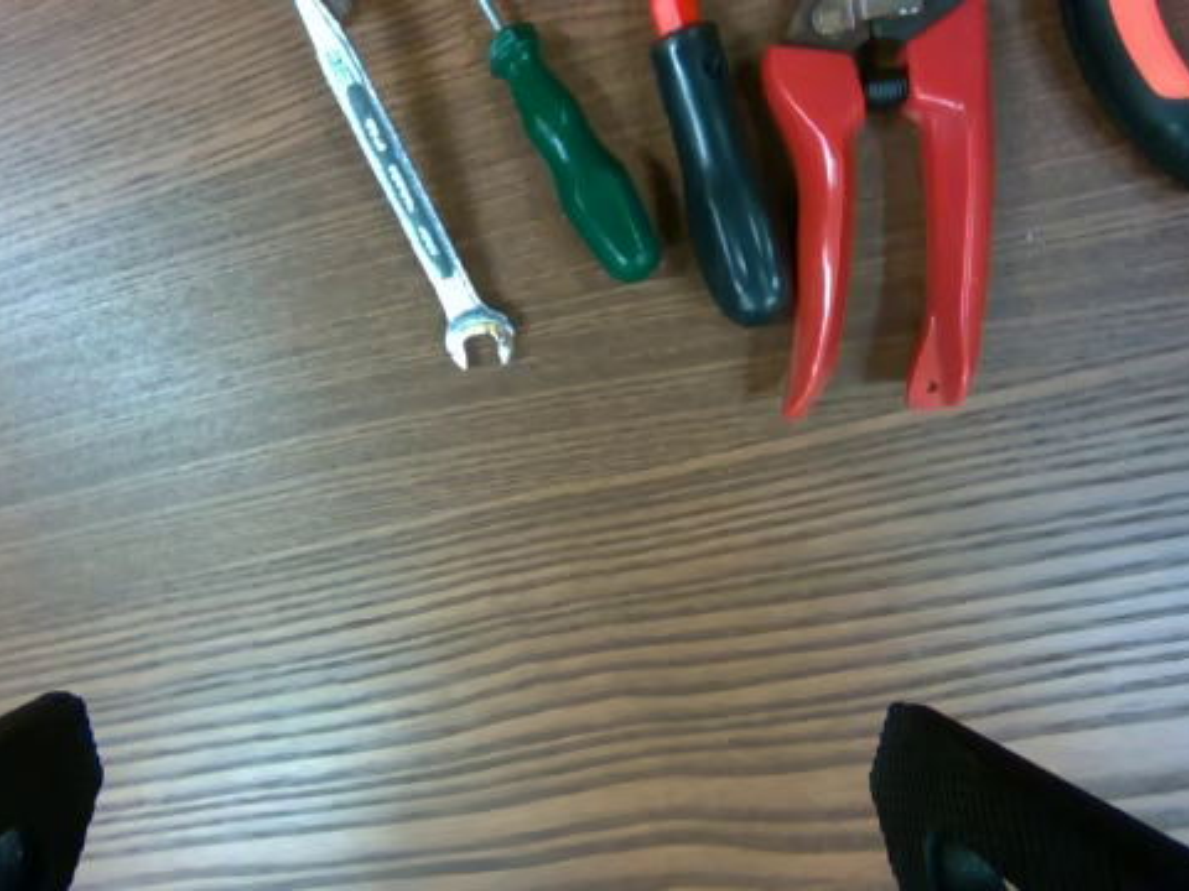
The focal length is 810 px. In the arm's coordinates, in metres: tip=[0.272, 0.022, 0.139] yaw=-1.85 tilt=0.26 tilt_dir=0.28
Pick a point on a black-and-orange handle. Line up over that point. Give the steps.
Black-and-orange handle: at (1148, 87)
Going straight down, the gripper lands at: (557, 457)
Gap right in the picture ≈ 0.135 m
Gap up in the picture ≈ 0.097 m
Picture right, in the arm's axes = (cos(yaw), sin(yaw)) = (cos(-1.85), sin(-1.85)) = (-0.276, -0.961)
Picture up, in the arm's axes = (-sin(yaw), cos(yaw)) = (0.961, -0.276)
Move = gap right · picture right + gap up · picture up = 0.135 · (-0.276, -0.961) + 0.097 · (0.961, -0.276) = (0.056, -0.157) m
Target = tip + move = (0.272, 0.022) + (0.056, -0.157) = (0.328, -0.135) m
Distance to move = √(0.056² + (-0.157)²) = 0.167 m
Lined up before moving (within 0.02 m)? 0.167 ≥ 0.02, so no
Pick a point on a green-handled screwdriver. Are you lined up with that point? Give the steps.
Green-handled screwdriver: at (603, 206)
Going straight down, the gripper lands at: (557, 457)
Gap right in the picture ≈ 0.012 m
Gap up in the picture ≈ 0.071 m
Picture right, in the arm's axes = (cos(yaw), sin(yaw)) = (cos(-1.85), sin(-1.85)) = (-0.276, -0.961)
Picture up, in the arm's axes = (-sin(yaw), cos(yaw)) = (0.961, -0.276)
Move = gap right · picture right + gap up · picture up = 0.012 · (-0.276, -0.961) + 0.071 · (0.961, -0.276) = (0.065, -0.031) m
Target = tip + move = (0.272, 0.022) + (0.065, -0.031) = (0.337, -0.009) m
Distance to move = √(0.065² + (-0.031)²) = 0.072 m
Lined up (within 0.02 m)? 0.072 ≥ 0.02, so no
